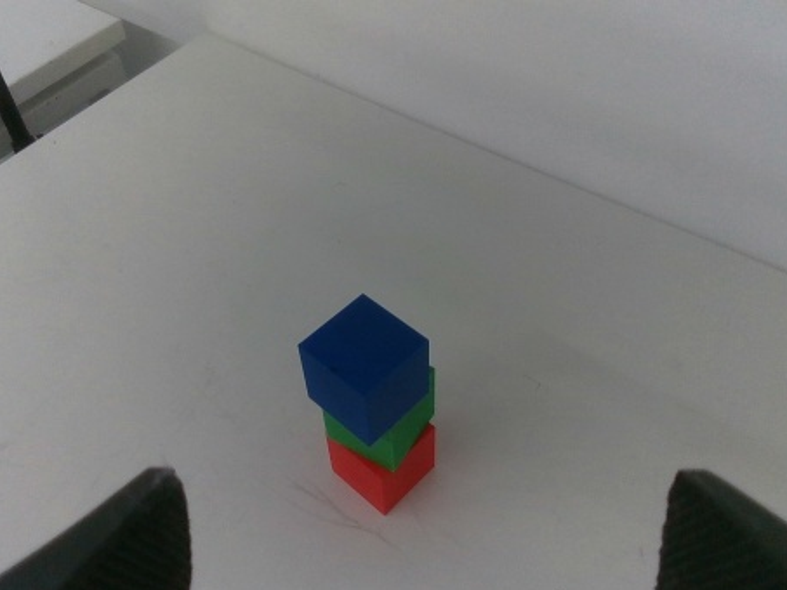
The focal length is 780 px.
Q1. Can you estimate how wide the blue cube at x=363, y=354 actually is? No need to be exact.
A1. 3 inches

